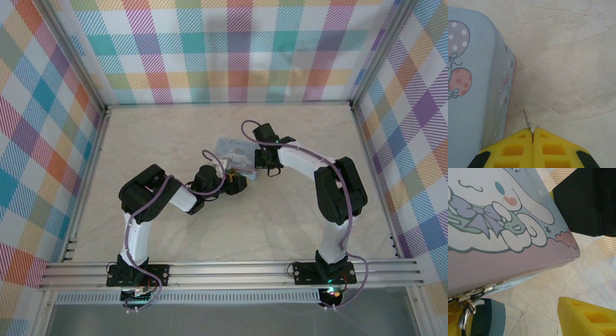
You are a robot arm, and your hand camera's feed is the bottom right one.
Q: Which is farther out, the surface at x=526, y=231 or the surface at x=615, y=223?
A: the surface at x=615, y=223
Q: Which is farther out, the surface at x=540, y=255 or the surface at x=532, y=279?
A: the surface at x=532, y=279
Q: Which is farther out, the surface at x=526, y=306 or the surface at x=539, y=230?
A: the surface at x=526, y=306
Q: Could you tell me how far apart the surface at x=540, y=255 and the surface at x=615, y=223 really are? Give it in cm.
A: roughly 6.8 cm
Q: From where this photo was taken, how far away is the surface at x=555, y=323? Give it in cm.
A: roughly 16.3 cm
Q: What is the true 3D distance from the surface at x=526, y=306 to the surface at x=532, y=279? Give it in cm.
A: roughly 3.7 cm
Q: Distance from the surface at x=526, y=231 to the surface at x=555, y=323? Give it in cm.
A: roughly 13.5 cm
